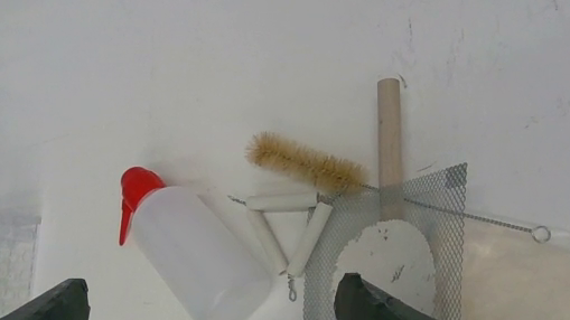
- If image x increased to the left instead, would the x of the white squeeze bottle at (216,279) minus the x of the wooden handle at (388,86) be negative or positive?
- Positive
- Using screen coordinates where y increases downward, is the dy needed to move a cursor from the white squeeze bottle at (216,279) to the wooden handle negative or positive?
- Negative
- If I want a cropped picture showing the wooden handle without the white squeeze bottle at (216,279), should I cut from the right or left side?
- Left
